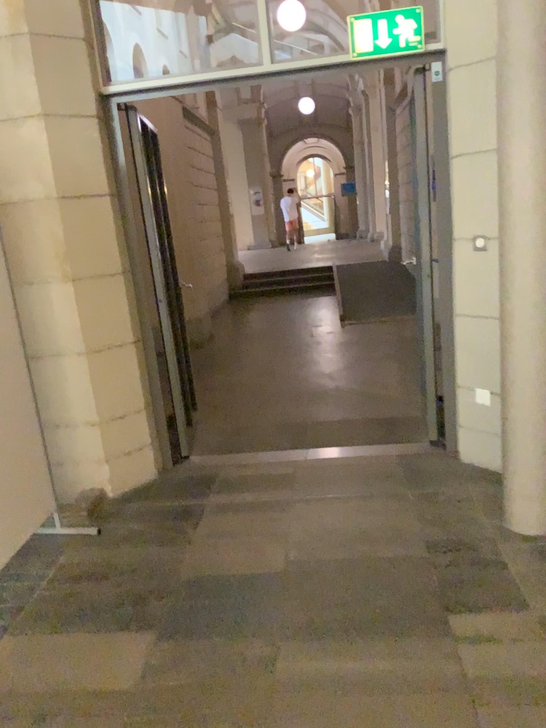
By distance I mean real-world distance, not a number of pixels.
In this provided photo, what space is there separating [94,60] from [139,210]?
0.79 metres

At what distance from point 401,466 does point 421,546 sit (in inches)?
33.9

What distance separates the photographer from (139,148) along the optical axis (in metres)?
3.58

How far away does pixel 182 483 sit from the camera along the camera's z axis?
352 centimetres

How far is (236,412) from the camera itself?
4.61 metres

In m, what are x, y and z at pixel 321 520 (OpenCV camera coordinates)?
(0.23, 0.77, 2.91)

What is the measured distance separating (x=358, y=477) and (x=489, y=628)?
1.33 metres

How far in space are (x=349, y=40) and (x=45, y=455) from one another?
271cm

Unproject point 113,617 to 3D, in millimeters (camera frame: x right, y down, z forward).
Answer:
(-618, 984, 2326)

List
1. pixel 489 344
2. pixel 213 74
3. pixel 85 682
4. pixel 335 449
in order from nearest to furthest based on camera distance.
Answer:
pixel 85 682, pixel 489 344, pixel 213 74, pixel 335 449

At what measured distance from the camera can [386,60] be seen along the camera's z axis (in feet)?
10.1

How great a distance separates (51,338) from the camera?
3.26 metres

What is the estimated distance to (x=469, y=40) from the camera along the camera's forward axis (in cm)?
284

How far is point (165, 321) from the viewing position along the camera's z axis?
3682mm

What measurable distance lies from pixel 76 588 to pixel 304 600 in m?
0.97

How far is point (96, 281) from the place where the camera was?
3246mm

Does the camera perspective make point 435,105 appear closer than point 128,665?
No

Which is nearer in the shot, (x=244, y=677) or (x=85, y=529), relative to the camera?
(x=244, y=677)

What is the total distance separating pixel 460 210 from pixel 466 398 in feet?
3.23

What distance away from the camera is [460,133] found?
9.80 ft

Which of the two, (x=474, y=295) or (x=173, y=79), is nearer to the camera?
(x=474, y=295)

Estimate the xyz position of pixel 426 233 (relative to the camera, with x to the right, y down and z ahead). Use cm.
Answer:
(87, -73, 344)

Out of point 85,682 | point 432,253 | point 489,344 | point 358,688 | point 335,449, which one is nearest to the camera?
point 358,688
